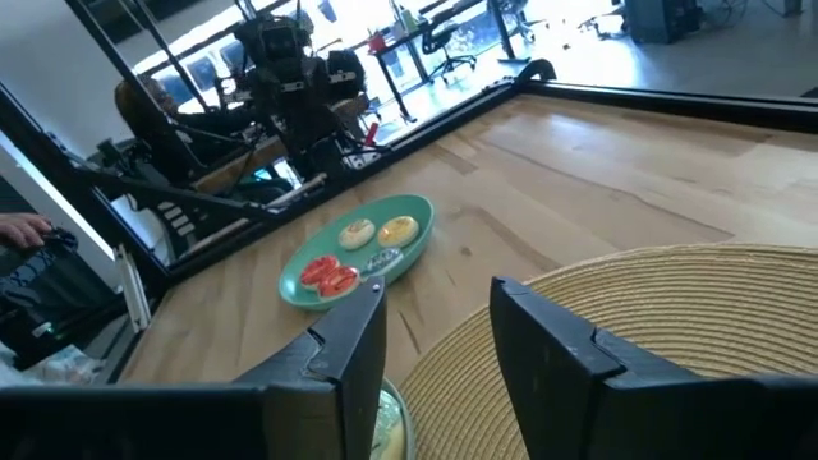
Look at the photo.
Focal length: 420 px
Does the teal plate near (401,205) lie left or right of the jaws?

left

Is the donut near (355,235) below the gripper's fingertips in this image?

no

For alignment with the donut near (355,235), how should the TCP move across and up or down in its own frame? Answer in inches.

3.0 inches left; 5.2 inches down

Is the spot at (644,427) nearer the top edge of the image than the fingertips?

no

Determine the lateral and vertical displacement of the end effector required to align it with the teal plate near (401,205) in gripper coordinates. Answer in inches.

0.7 inches left; 4.0 inches down

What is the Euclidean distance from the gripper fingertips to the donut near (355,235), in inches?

16.5 inches

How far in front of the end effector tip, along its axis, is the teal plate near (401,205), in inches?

16.7 inches

